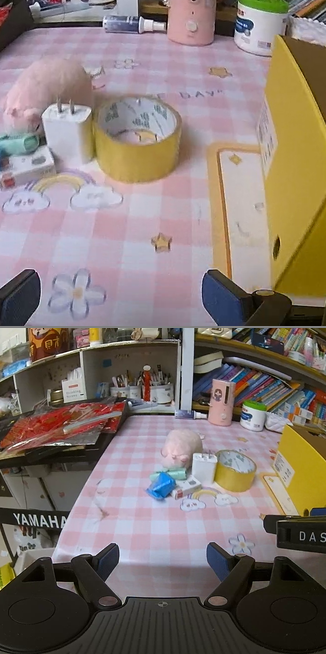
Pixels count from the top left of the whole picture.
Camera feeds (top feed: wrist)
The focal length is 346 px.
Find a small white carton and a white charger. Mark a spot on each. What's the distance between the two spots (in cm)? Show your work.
Small white carton: at (28, 166), depth ≈ 31.6 cm
White charger: at (67, 132), depth ≈ 31.5 cm
Offset across the image ≈ 4.9 cm
Depth offset = 31.6 - 31.5 = 0.1 cm
Distance = √(offset across the image² + depth offset²) = √(4.9² + 0.1²) = 4.9 cm
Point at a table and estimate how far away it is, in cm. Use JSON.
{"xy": [141, 220], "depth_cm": 28.7}
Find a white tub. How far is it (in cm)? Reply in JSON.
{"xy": [259, 26], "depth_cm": 50.1}
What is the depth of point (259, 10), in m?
0.48
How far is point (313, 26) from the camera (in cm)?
52.1
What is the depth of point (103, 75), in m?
0.48
